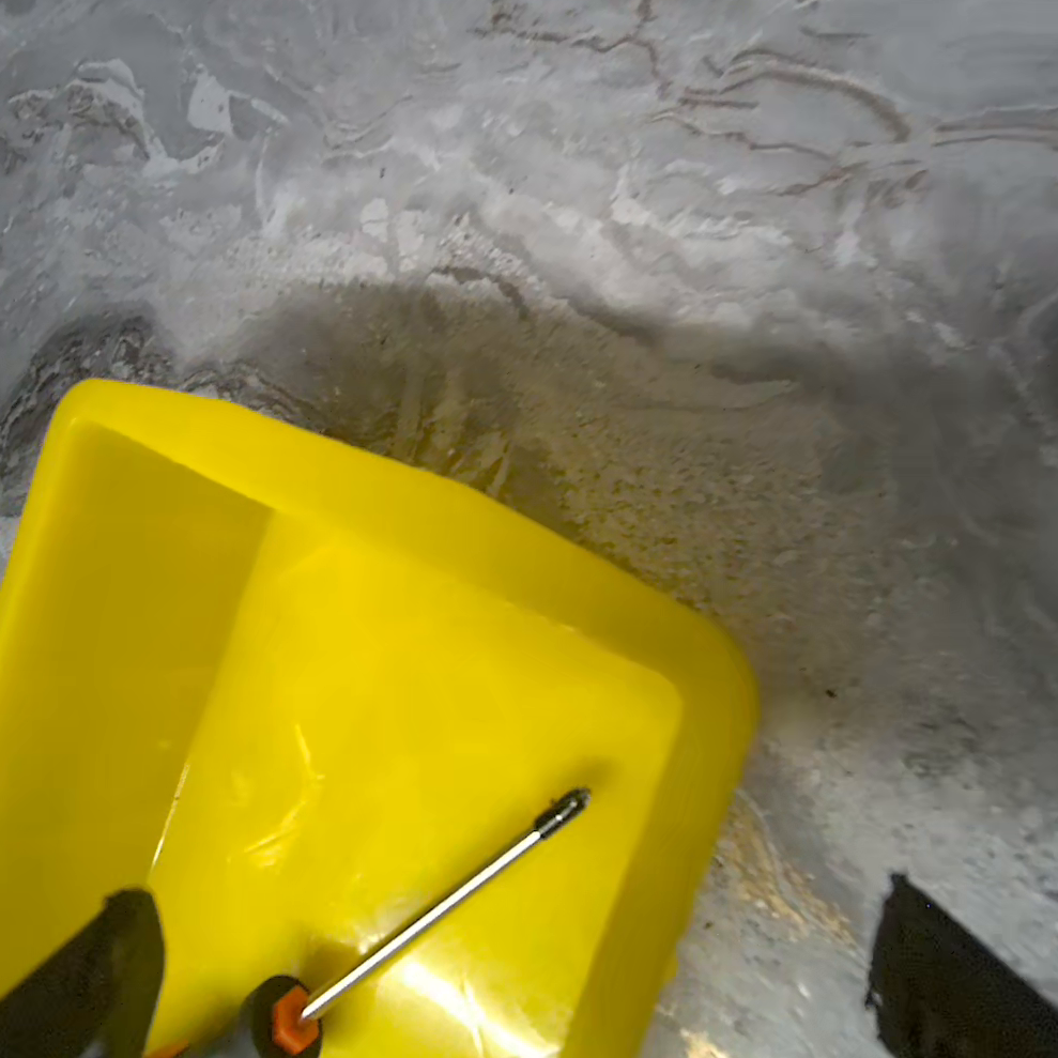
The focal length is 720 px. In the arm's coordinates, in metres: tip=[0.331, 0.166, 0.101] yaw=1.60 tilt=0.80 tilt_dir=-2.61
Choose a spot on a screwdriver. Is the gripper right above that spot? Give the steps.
Screwdriver: at (260, 1055)
Where the gripper would land: (684, 820)
Offset right in the image ≈ -0.110 m
Offset up in the image ≈ -0.059 m
Image right, in the arm's axes = (cos(yaw), sin(yaw)) = (cos(1.60), sin(1.60)) = (-0.029, 1.000)
Image up, in the arm's axes = (-sin(yaw), cos(yaw)) = (-1.000, -0.029)
Move = offset right × image right + offset up × image up = -0.110 × (-0.029, 1.000) + (-0.059) × (-1.000, -0.029) = (0.062, -0.108) m
New position = tip + move = (0.331, 0.166) + (0.062, -0.108) = (0.393, 0.058) m
Distance to move = √(0.062² + (-0.108)²) = 0.125 m
Lined up (within 0.02 m)? 0.125 ≥ 0.02, so no
